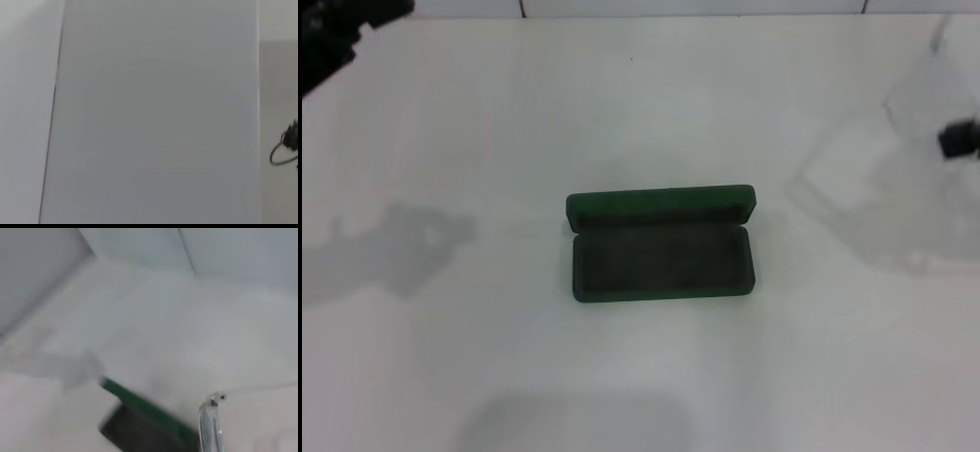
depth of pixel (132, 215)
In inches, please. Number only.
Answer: 37.1
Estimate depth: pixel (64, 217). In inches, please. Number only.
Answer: 37.5
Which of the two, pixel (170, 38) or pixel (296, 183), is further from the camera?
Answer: pixel (296, 183)
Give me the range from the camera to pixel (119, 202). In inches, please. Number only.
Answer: 37.5
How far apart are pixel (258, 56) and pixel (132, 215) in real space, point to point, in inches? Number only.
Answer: 14.8
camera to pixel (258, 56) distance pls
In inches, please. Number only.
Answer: 40.4
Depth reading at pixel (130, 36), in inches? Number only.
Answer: 42.0
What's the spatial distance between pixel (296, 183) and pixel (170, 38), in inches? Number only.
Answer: 37.7
